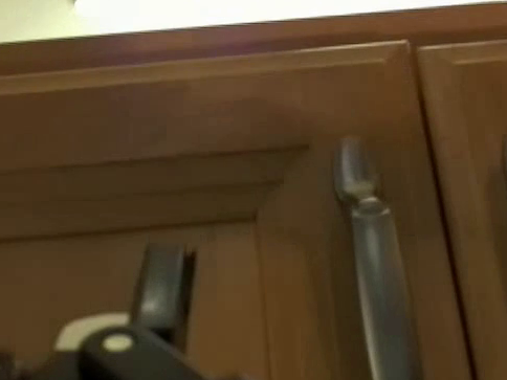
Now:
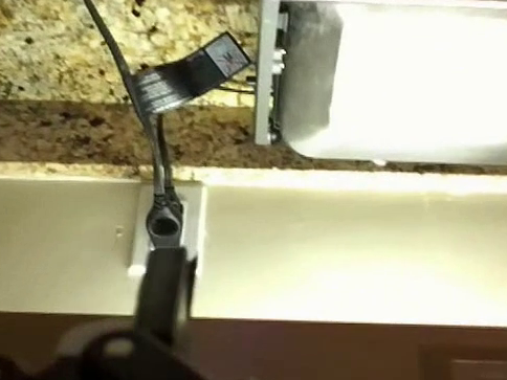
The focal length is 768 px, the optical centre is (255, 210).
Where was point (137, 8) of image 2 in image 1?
out of view
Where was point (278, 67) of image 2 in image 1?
out of view
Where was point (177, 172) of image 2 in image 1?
out of view
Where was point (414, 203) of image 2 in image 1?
out of view
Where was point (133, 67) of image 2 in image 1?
out of view
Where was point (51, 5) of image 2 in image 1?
out of view
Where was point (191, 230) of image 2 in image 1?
out of view
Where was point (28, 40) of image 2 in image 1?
out of view
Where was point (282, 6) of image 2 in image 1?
out of view
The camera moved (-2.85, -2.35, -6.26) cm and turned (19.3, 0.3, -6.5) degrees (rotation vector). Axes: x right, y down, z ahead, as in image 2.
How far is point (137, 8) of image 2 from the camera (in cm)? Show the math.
Same point in image 1: out of view, so can't triangulate
Depth by eye ~ 79.7 cm
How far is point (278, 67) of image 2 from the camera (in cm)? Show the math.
Same point in image 1: out of view, so can't triangulate
Depth by eye ~ 68.8 cm
